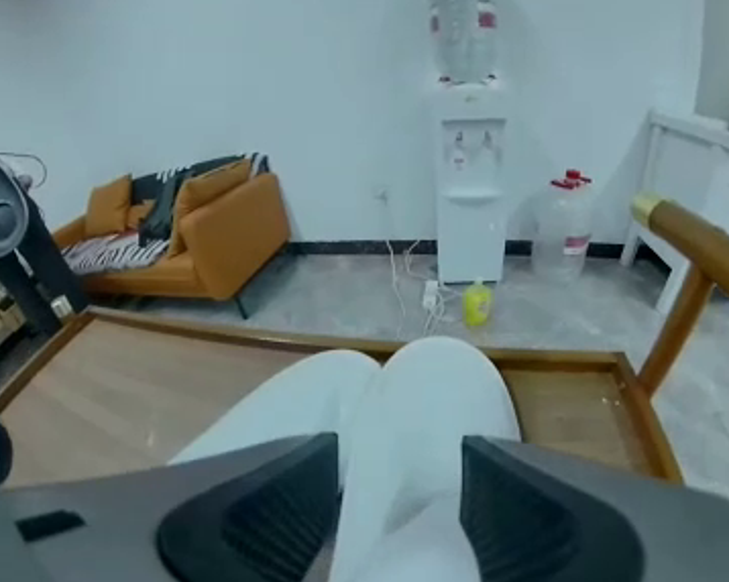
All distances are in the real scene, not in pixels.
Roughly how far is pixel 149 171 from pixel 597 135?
2612mm

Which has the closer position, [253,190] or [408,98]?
[408,98]

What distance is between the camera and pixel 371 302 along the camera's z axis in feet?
4.602

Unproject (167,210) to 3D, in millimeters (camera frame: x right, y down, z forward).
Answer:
(-1042, -418, 1469)

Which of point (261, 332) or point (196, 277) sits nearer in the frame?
point (261, 332)

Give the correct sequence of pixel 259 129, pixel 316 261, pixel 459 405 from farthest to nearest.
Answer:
pixel 316 261
pixel 259 129
pixel 459 405

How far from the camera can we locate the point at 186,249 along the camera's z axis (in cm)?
128.9

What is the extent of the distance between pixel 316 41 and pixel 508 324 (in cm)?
150.3

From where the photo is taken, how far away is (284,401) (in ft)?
0.719

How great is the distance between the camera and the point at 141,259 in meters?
1.331

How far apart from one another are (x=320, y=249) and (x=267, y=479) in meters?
1.804

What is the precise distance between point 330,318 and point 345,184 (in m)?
0.713

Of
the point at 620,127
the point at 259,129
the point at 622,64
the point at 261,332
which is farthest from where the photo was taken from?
the point at 259,129

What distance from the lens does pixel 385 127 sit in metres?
1.330

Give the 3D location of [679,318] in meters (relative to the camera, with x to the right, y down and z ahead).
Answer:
(0.206, 0.019, 0.141)

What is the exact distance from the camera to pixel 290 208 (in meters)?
1.726

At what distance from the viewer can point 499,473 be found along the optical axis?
0.233 feet

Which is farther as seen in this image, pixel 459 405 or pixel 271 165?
pixel 271 165

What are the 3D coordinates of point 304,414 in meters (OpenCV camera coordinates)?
(-0.041, 0.082, 0.197)

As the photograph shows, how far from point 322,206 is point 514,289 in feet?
3.601

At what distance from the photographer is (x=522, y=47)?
0.959 m

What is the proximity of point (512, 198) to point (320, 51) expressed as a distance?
3.747ft

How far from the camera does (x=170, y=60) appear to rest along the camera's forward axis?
133.2 centimetres
